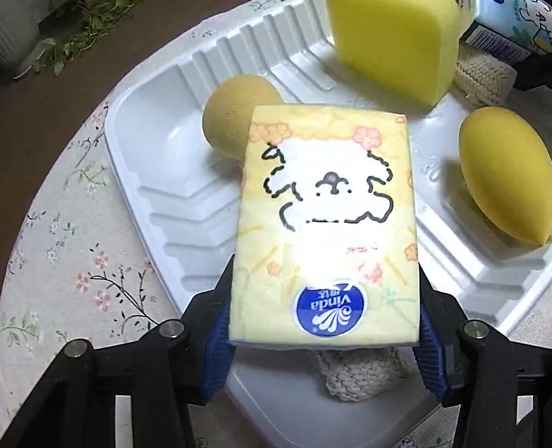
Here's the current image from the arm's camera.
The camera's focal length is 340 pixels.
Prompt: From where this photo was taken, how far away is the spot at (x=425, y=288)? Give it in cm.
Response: 9.0 cm

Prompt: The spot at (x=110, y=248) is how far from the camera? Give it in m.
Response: 0.165 m

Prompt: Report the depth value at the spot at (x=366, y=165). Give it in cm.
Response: 9.7 cm

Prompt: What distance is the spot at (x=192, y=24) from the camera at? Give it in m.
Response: 0.962 m

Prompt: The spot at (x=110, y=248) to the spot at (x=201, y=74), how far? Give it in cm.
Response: 10.8 cm

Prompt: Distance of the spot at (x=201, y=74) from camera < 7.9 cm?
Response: no

